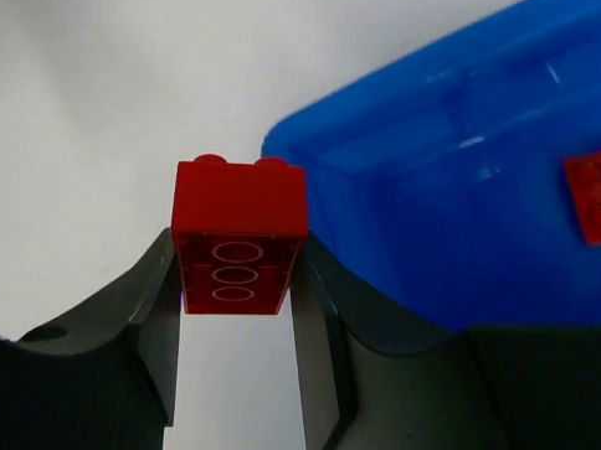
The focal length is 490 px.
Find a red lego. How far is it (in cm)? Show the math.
Position in the image: (240, 215)
Edges: (173, 233), (307, 233)
Size in the image = 307 - 173 = 134 px
Real size ~ 3.0 cm
Distance = focal length * real size / size in the image = 490 * 3.0 / 134 = 11.0 cm
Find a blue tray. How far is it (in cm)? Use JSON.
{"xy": [438, 192], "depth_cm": 21.2}
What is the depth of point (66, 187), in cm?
34.5
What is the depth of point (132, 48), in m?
0.333
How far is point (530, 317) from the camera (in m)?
0.187
